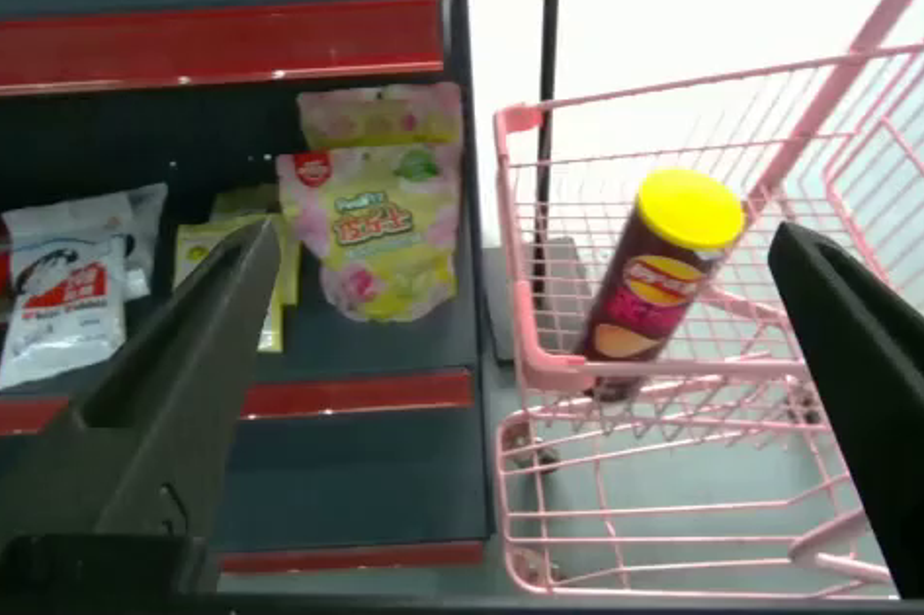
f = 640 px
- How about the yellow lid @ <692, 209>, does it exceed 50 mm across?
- yes
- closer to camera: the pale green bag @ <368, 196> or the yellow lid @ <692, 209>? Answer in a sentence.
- The yellow lid is the nearer one.
